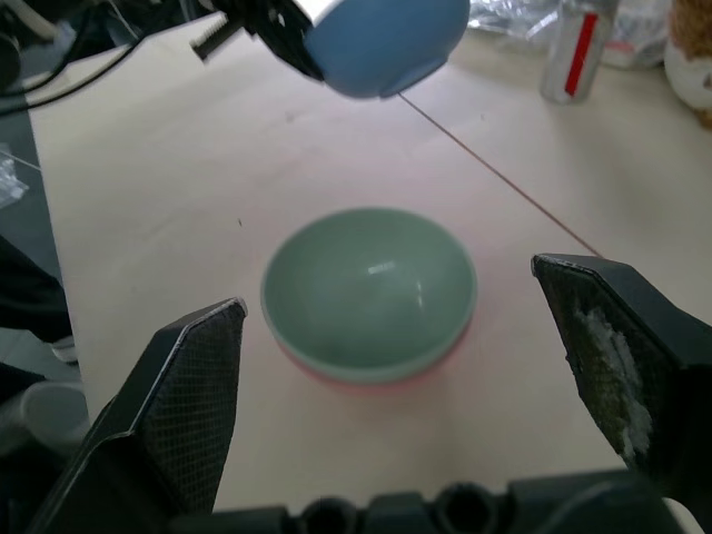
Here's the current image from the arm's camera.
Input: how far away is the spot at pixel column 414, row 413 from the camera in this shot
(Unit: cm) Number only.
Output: 25.7
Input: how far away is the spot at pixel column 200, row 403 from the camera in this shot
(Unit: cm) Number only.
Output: 7.4
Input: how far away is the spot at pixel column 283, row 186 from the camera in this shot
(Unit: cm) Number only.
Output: 39.3
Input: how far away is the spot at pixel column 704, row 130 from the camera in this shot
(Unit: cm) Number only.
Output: 41.0
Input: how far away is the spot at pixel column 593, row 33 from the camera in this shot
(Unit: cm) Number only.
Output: 39.9
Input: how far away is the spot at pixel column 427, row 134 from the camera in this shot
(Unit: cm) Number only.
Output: 43.0
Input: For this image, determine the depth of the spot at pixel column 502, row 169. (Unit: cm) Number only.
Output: 39.3
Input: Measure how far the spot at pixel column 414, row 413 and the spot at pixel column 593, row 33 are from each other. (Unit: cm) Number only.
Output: 38.1
